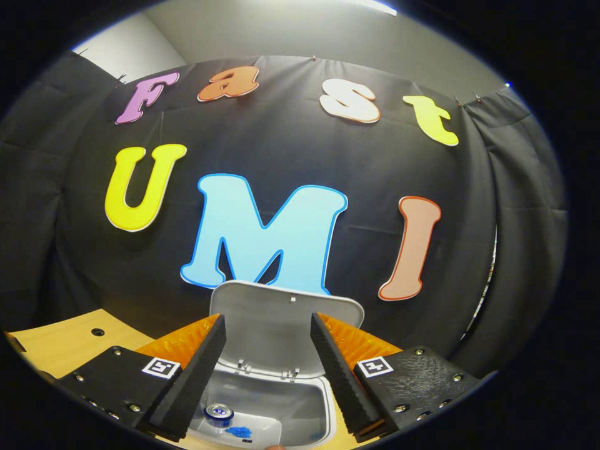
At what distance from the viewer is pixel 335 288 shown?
1.348 feet

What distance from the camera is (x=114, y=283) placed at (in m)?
0.39

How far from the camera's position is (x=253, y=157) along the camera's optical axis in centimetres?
42.9

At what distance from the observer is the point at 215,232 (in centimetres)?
39.6

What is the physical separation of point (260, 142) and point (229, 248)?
29.2 cm

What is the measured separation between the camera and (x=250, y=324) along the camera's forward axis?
0.21 meters

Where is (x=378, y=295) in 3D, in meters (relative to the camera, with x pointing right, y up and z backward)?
(0.194, -0.186, -0.423)

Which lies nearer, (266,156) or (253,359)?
(253,359)

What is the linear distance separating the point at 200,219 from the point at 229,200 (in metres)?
0.09

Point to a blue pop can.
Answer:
(218, 414)

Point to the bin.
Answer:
(266, 406)

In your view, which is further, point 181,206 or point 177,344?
point 181,206

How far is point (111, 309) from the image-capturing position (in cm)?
38.8

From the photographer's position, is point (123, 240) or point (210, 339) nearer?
point (210, 339)

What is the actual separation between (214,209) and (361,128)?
0.44m

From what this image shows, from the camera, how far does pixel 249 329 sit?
0.21m

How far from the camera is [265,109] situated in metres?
0.45

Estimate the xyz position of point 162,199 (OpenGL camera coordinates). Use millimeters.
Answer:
(-343, 77, -408)

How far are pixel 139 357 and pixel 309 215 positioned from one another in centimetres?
38.5
